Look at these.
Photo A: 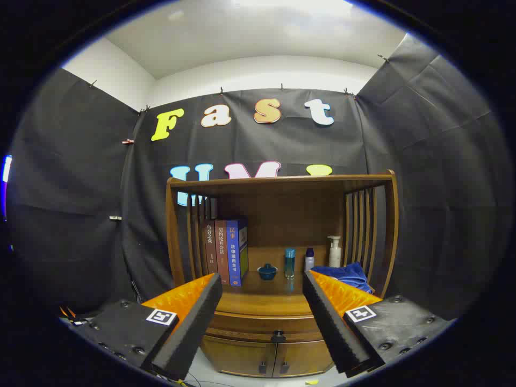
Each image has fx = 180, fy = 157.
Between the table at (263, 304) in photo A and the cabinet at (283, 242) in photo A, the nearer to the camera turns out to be the table.
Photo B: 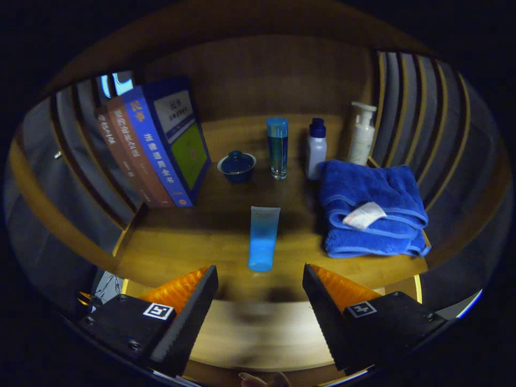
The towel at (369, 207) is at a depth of 17.7 centimetres.
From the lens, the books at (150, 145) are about 21.4 centimetres away.
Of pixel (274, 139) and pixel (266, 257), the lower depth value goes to pixel (266, 257).
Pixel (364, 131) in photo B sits 27.5 centimetres from the camera.
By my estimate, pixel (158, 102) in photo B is 19.0 centimetres from the camera.
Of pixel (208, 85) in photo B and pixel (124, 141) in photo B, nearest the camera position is pixel (124, 141) in photo B.
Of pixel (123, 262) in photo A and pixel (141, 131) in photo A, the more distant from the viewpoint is pixel (141, 131) in photo A.
